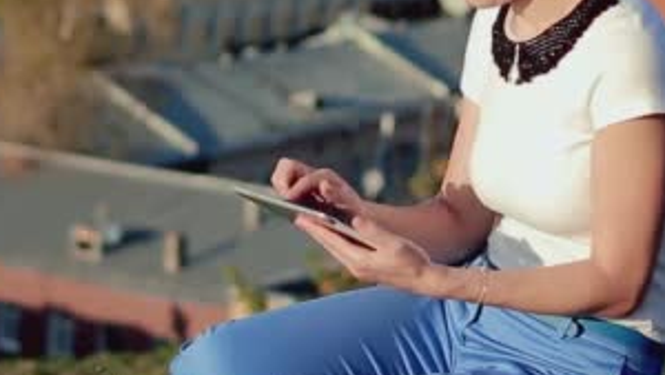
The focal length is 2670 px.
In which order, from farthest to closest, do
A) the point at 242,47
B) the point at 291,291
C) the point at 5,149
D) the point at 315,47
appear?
the point at 242,47 > the point at 315,47 > the point at 5,149 > the point at 291,291

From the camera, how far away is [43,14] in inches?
1431

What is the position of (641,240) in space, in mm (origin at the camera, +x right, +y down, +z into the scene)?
(511, 88, 4412)

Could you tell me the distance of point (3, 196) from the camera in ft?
82.3

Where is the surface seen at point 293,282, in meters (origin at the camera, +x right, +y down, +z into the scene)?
(-0.30, 0.74, 20.78)

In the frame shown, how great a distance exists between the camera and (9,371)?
12.2 metres

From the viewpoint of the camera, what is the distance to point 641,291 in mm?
4473

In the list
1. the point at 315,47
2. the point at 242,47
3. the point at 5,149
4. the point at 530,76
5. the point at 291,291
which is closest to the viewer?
the point at 530,76

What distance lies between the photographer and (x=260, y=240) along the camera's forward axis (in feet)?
72.7

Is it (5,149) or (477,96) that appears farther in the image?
(5,149)

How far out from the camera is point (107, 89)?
97.4 ft

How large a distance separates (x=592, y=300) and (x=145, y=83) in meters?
25.7

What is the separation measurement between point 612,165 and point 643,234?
126 millimetres

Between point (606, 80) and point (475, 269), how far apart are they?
0.40 metres

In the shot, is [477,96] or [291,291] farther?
[291,291]

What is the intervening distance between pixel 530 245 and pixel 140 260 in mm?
17695

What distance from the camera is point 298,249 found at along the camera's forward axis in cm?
2179

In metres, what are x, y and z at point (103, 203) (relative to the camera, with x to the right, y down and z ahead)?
(-2.09, 0.14, 24.32)

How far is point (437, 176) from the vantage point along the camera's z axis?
668 inches

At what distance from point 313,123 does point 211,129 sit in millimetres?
1311

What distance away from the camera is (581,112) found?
446cm

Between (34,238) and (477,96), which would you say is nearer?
(477,96)

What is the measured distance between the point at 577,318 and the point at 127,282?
17.4 m
